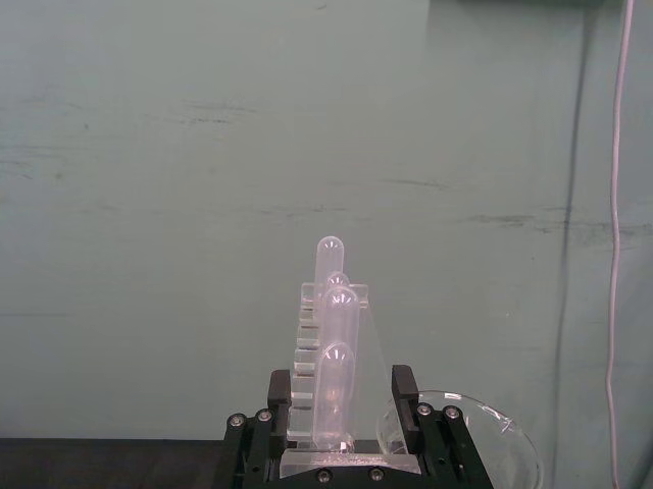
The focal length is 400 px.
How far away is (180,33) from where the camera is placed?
0.495m

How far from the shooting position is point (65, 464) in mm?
337

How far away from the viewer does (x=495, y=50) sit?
52.8cm

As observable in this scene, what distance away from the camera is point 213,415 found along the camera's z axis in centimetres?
70.9

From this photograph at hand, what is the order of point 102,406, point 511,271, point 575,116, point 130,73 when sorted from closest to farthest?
point 130,73 < point 575,116 < point 511,271 < point 102,406

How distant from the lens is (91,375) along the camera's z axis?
66.4 centimetres

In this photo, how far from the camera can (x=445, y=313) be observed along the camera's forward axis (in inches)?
25.48

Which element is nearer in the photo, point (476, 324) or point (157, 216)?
point (157, 216)

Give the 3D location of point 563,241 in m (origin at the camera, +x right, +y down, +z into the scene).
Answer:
(0.372, -0.006, 0.621)

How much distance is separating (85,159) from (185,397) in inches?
16.47

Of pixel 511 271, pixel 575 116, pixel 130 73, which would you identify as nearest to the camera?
pixel 130 73

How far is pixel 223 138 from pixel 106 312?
334 mm

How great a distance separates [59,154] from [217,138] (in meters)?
0.216

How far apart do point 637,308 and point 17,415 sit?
106.6 centimetres

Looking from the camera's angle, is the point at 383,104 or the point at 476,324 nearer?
the point at 383,104

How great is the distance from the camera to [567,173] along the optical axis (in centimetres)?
58.7

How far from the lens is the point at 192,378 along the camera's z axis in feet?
2.219

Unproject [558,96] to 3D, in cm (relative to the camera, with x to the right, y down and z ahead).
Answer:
(32.4, -20.7, 55.1)

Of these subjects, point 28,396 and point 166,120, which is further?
point 28,396

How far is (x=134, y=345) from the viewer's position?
0.648 metres

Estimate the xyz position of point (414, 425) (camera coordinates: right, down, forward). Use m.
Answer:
(0.030, 0.059, 0.132)

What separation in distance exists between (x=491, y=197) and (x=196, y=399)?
0.588 metres

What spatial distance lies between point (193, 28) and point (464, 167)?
1.323 feet
